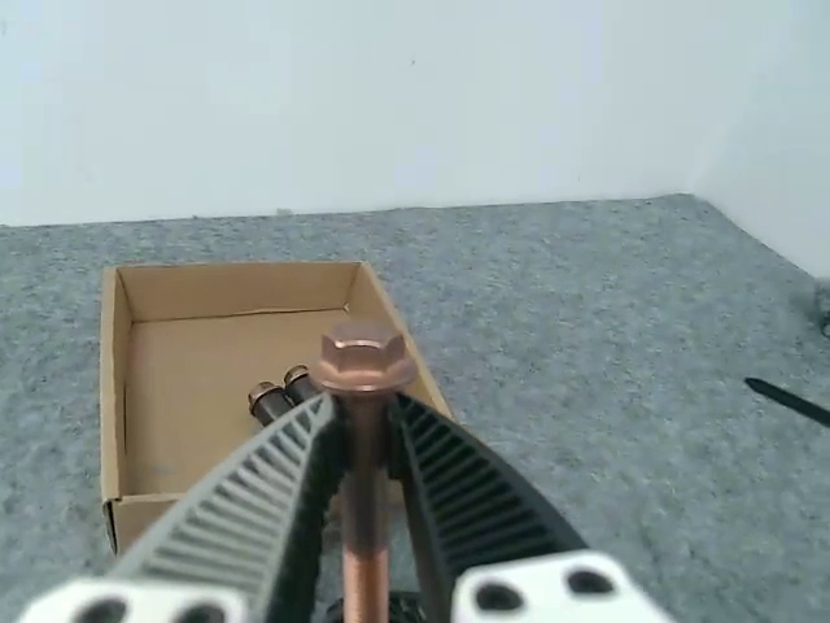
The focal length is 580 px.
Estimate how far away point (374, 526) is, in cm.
12.4
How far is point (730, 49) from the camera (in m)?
0.596
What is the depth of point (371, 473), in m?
0.120
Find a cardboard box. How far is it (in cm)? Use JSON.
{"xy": [191, 334], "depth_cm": 33.7}
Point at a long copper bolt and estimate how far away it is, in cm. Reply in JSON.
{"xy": [365, 364], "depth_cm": 11.3}
